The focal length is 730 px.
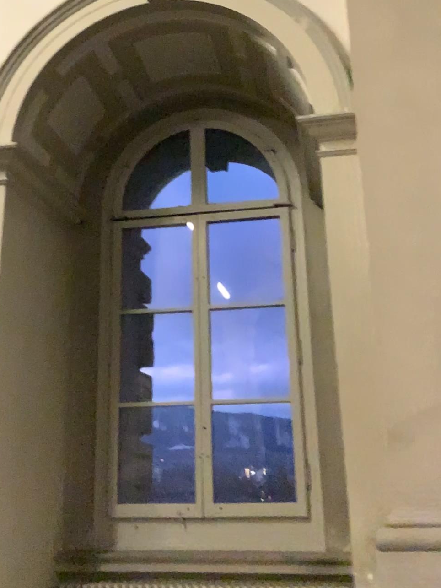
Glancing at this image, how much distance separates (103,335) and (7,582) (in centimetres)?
160

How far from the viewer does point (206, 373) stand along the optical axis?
4702mm

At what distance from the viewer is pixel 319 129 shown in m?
3.94

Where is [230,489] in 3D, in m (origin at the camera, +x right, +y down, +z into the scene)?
(0.06, 1.18, 4.56)

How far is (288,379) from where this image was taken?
4.60m

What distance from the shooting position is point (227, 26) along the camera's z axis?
4116 mm

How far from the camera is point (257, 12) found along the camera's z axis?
12.9ft

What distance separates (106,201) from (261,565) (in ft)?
8.04

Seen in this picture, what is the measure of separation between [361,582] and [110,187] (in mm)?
2913

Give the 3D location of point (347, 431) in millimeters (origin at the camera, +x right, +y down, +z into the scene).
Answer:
(578, 624, 3439)

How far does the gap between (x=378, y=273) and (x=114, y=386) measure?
2.05 m

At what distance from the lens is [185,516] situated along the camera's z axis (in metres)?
4.54

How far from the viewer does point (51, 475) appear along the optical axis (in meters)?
4.42

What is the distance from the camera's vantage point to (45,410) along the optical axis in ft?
14.3

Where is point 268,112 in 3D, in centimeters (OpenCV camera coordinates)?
(32, -121, 480)

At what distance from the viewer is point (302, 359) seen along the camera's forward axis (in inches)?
181

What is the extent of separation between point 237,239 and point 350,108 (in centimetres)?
145

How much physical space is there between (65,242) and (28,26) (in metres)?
1.37
